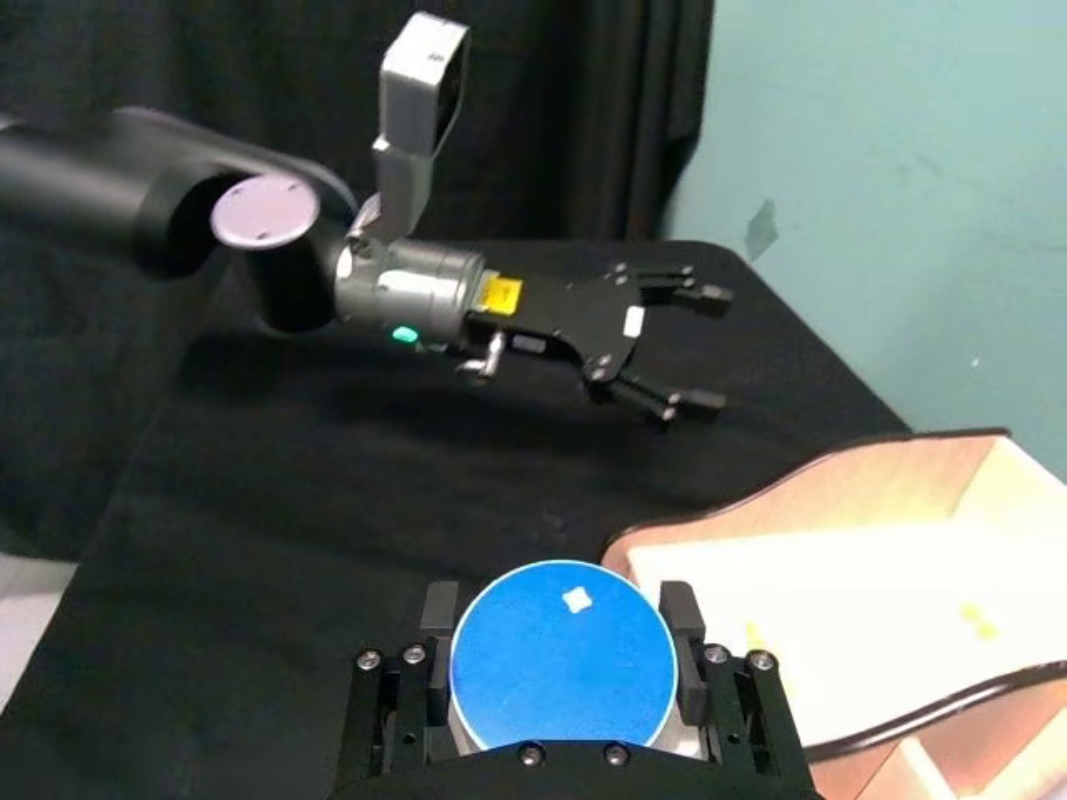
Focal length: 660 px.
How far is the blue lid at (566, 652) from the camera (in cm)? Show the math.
Real size ≈ 4.7 cm
Endpoints: (452, 655), (673, 651)
Size in the image = √((673 - 452)² + (655 - 651)²) = 221 px
Depth = focal length × real size / size in the image = 660 × 4.7 / 221 = 14.0 cm
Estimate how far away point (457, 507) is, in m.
0.437
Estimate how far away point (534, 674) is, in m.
0.136
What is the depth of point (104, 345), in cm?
88.6
